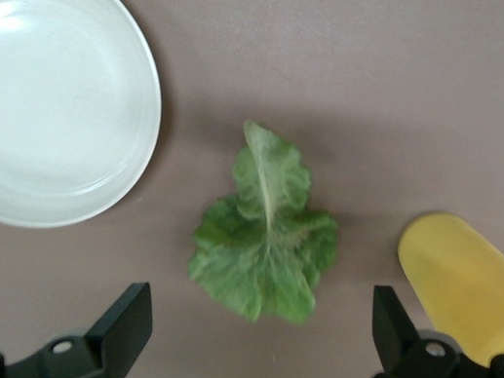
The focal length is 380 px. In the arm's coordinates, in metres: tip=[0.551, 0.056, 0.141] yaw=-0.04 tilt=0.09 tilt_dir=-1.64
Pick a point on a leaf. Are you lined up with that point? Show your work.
Leaf: at (265, 229)
Going straight down, the gripper lands at: (275, 201)
Gap right in the picture ≈ -0.008 m
Gap up in the picture ≈ -0.024 m
Picture right, in the arm's axes = (cos(yaw), sin(yaw)) = (cos(-0.04), sin(-0.04)) = (0.999, -0.040)
Picture up, in the arm's axes = (-sin(yaw), cos(yaw)) = (0.040, 0.999)
Move = gap right · picture right + gap up · picture up = -0.008 · (0.999, -0.040) + (-0.024) · (0.040, 0.999) = (-0.009, -0.024) m
Target = tip + move = (0.551, 0.056) + (-0.009, -0.024) = (0.542, 0.032) m
Distance to move = √((-0.009)² + (-0.024)²) = 0.026 m
Lined up (within 0.02 m)? 0.026 ≥ 0.02, so no
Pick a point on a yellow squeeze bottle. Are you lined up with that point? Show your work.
Yellow squeeze bottle: at (484, 298)
Going straight down, the gripper lands at: (275, 201)
Gap right in the picture ≈ 0.117 m
Gap up in the picture ≈ -0.026 m
Picture right, in the arm's axes = (cos(yaw), sin(yaw)) = (cos(-0.04), sin(-0.04)) = (0.999, -0.040)
Picture up, in the arm's axes = (-sin(yaw), cos(yaw)) = (0.040, 0.999)
Move = gap right · picture right + gap up · picture up = 0.117 · (0.999, -0.040) + (-0.026) · (0.040, 0.999) = (0.116, -0.031) m
Target = tip + move = (0.551, 0.056) + (0.116, -0.031) = (0.667, 0.025) m
Distance to move = √(0.116² + (-0.031)²) = 0.120 m
Lined up (within 0.02 m)? 0.120 ≥ 0.02, so no
